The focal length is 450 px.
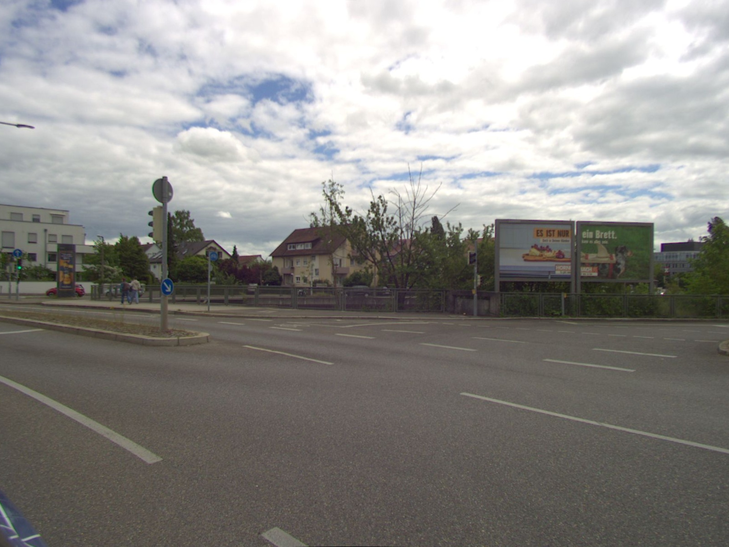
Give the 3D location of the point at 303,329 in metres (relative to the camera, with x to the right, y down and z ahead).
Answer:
(-2.01, 1.79, 14.84)

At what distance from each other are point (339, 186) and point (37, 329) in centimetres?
1345

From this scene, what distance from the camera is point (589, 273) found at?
21.8 m

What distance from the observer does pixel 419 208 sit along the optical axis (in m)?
22.8

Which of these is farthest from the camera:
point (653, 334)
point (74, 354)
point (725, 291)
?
point (725, 291)

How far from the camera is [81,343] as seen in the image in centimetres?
1074

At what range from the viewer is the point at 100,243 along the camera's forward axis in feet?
208

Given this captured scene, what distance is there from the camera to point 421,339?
1236cm

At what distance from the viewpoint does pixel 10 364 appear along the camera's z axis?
7.97 meters

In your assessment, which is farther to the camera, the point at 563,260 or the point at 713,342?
the point at 563,260

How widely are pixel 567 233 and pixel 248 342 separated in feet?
54.5

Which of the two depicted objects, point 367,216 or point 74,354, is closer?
point 74,354

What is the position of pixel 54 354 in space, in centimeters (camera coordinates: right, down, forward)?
(-623, 158, 901)

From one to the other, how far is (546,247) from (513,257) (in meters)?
1.69

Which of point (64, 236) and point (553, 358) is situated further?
point (64, 236)

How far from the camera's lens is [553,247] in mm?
21595

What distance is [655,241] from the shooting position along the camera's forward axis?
871 inches

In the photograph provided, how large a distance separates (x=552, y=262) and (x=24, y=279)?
69458 millimetres

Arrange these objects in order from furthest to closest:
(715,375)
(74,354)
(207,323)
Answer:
1. (207,323)
2. (74,354)
3. (715,375)

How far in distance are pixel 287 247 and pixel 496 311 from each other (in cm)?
5973

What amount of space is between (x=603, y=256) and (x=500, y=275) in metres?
5.23

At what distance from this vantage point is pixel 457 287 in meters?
22.6

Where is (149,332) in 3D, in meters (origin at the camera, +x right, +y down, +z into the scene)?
(-5.31, 1.42, 11.09)
